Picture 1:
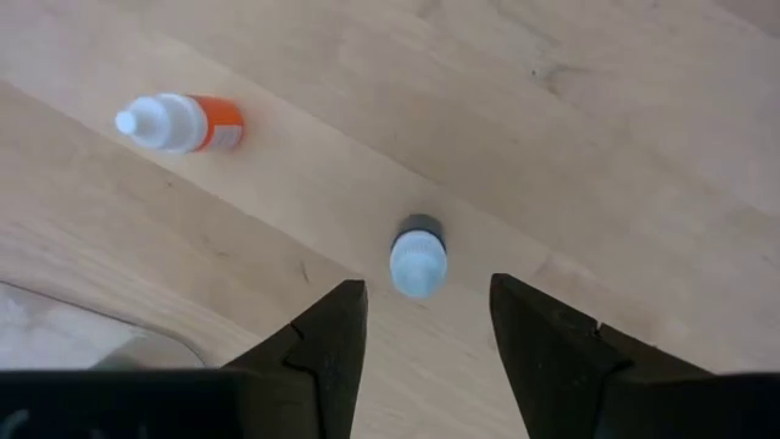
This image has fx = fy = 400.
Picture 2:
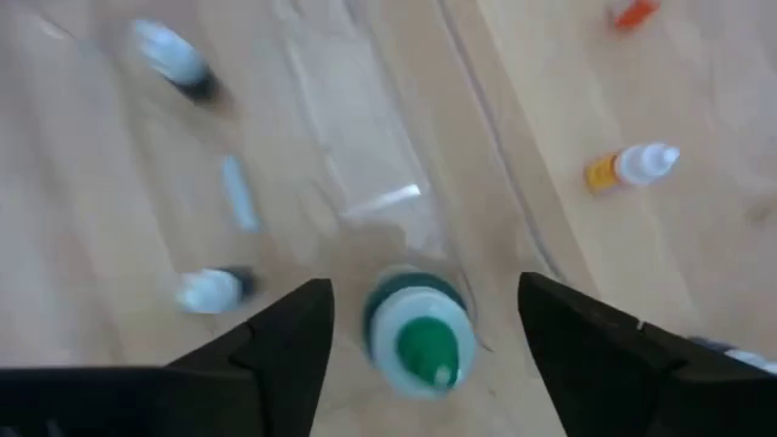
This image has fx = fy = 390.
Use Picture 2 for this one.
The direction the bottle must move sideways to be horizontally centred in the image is left.
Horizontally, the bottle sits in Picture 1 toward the left.
